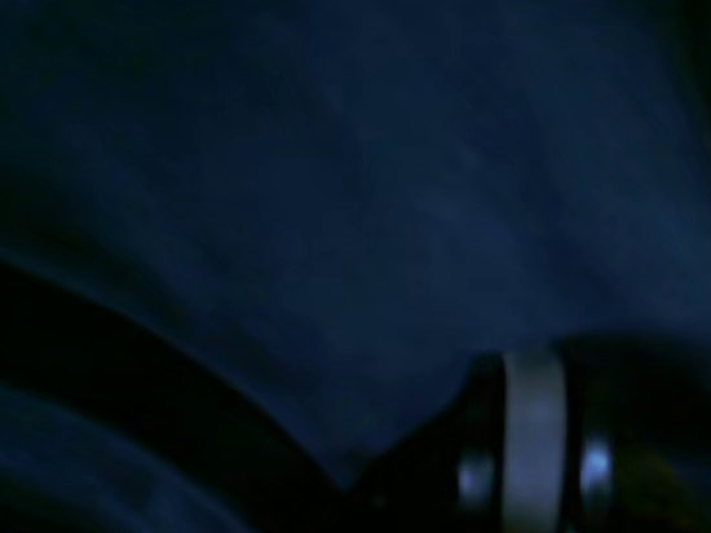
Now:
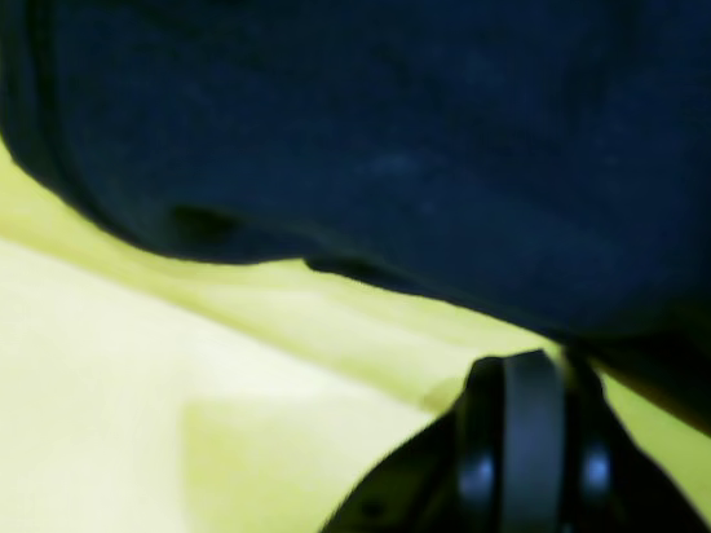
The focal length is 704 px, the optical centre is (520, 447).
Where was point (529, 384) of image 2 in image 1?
on the gripper
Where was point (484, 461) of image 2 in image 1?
on the gripper
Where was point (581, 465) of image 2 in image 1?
on the gripper
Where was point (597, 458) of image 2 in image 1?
on the gripper
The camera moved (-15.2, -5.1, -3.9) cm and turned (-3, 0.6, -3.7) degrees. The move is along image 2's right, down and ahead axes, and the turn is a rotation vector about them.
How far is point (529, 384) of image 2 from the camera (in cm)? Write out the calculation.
Match in image 1: it moves with the camera, so can't triangulate
Depth ≈ 9.7 cm
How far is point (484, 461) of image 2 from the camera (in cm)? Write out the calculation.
Match in image 1: it moves with the camera, so can't triangulate
Depth ≈ 9.2 cm
